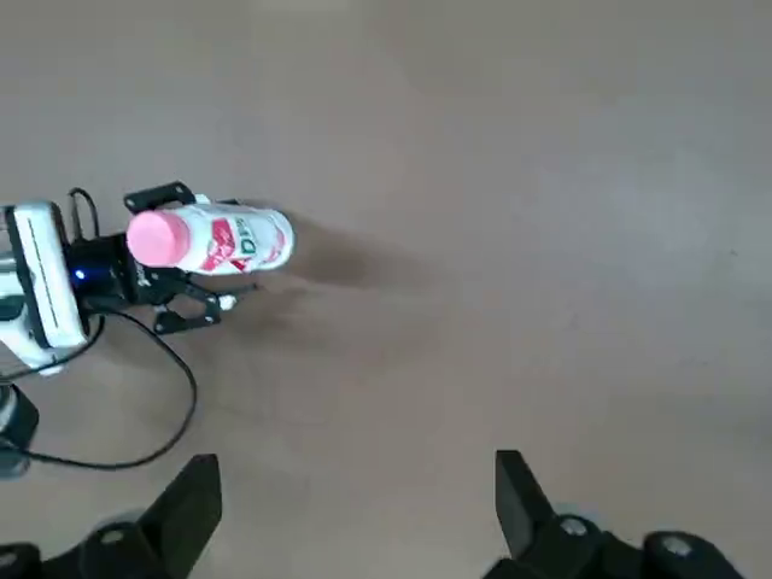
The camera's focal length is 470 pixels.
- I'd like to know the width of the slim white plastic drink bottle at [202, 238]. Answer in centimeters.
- roughly 6.1 cm
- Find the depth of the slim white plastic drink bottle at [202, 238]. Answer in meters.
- roughly 0.345 m
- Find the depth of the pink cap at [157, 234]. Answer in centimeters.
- roughly 32.8 cm
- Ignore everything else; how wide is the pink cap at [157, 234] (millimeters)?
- roughly 44 mm
